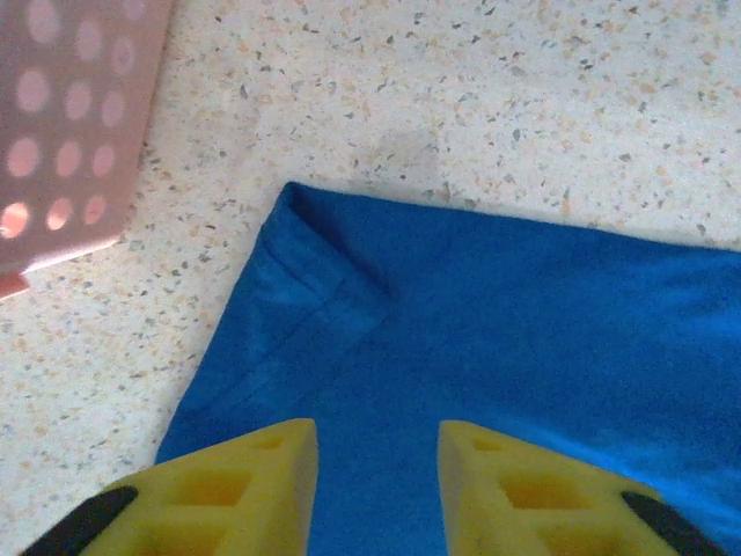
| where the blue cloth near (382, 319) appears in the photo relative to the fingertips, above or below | above |
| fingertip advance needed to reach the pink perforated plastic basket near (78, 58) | 4.9 cm |
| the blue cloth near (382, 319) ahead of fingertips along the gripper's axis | 6.7 cm |
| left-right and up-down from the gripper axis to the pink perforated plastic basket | 7.1 cm left / 7.1 cm up |
